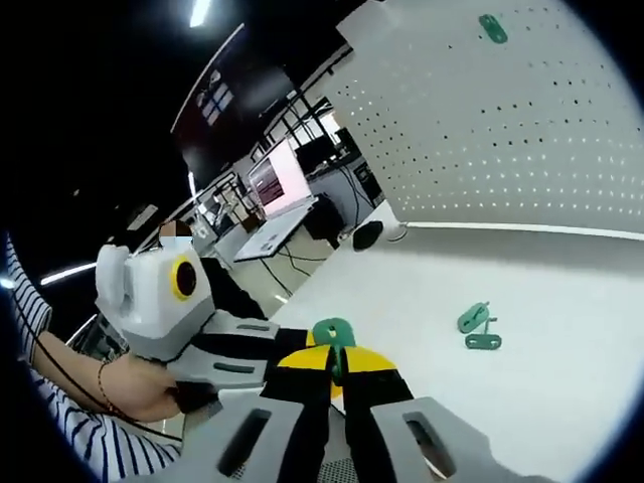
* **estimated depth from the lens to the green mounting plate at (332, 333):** 0.12 m
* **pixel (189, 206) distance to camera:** 4.53 m
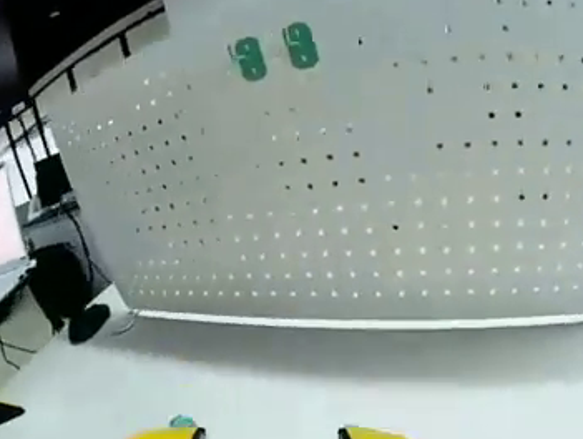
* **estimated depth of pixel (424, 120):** 0.29 m
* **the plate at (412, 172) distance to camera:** 0.31 m
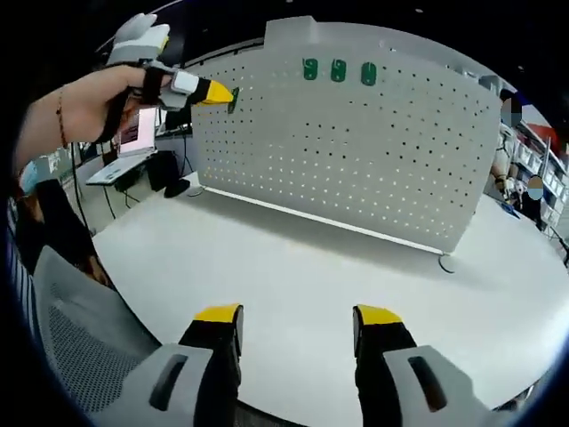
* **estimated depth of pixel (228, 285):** 0.26 m
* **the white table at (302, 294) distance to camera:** 0.26 m
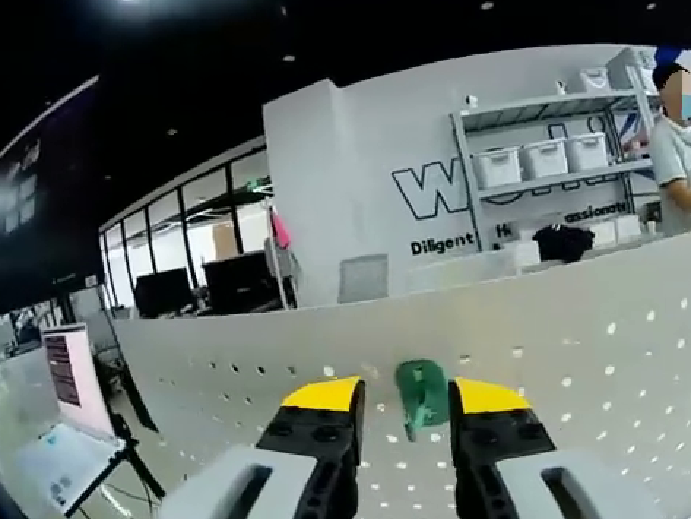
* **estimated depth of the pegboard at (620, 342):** 0.11 m
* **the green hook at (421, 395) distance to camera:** 0.15 m
